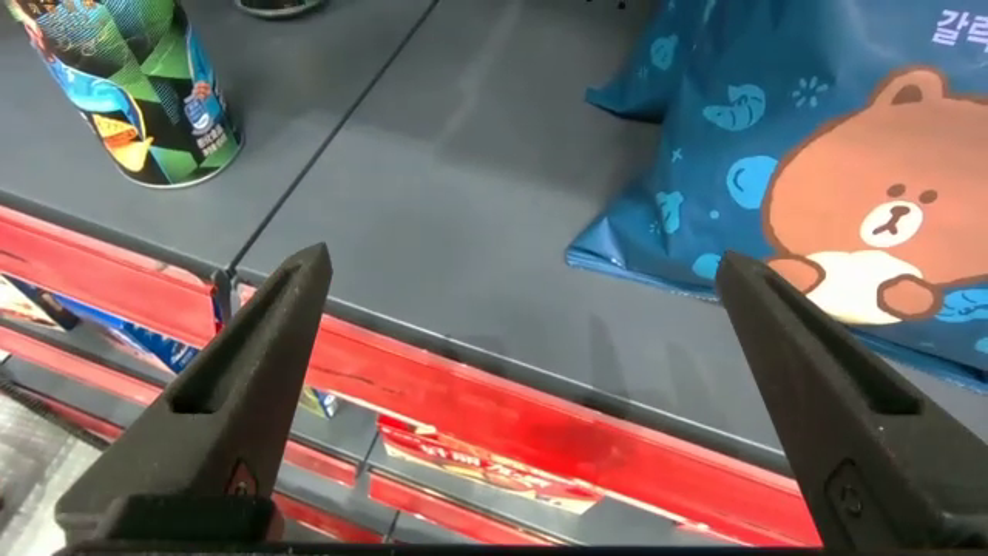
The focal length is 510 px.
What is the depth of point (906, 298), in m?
0.195
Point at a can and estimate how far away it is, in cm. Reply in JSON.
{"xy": [118, 47], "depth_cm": 20.5}
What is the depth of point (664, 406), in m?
0.218
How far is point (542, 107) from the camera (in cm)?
32.4
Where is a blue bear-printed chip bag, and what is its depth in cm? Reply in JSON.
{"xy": [814, 175], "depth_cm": 17.9}
